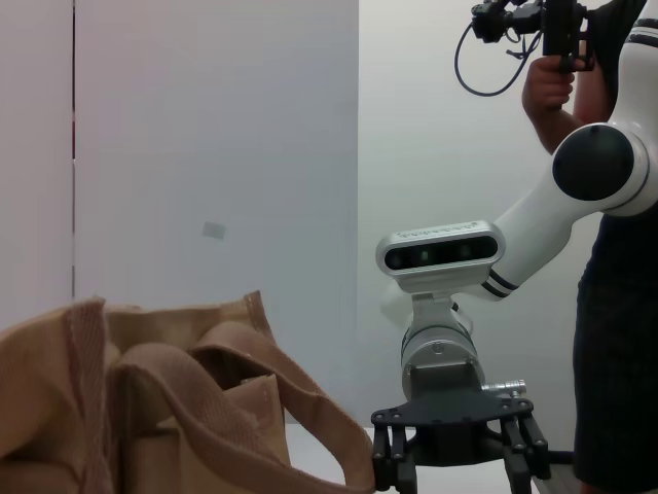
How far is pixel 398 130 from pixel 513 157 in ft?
1.050

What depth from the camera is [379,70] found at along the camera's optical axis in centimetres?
161.9

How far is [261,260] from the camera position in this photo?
32.91 inches

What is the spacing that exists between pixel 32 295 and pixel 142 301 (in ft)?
0.450

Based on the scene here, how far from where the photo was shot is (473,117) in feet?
5.460

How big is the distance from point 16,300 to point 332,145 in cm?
42.7

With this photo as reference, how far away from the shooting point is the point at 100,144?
33.18 inches

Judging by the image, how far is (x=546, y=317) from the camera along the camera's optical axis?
1785mm

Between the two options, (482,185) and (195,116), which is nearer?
(195,116)

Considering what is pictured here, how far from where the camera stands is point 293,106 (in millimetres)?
834

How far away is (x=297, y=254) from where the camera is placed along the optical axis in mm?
833

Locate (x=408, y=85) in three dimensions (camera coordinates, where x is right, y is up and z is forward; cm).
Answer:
(22.3, 42.3, 162.1)

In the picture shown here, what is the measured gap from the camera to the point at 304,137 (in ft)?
2.731

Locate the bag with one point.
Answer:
(155, 412)

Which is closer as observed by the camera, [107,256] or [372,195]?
[107,256]

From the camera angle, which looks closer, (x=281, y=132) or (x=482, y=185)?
(x=281, y=132)

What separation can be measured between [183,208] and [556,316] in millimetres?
1292

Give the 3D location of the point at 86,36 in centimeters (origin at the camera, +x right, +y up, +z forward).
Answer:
(-31.4, 28.5, 84.4)
